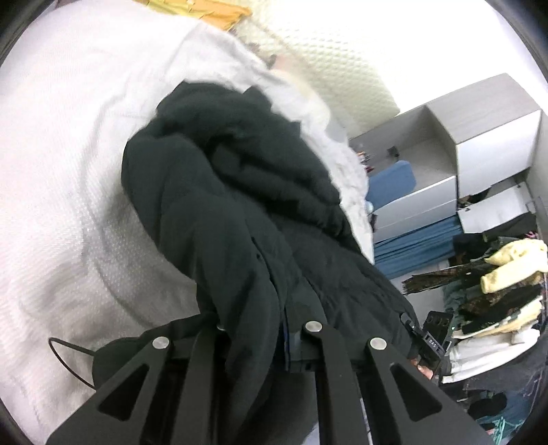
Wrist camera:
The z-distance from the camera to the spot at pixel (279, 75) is 815mm.
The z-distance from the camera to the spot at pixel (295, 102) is 768mm.
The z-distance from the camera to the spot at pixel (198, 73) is 452mm.
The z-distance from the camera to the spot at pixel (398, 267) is 2039mm.
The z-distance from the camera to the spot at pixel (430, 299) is 1674mm.
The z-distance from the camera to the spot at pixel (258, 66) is 617mm.
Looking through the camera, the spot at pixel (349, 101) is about 1182mm away.
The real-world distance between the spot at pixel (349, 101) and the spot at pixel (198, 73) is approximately 1136mm.
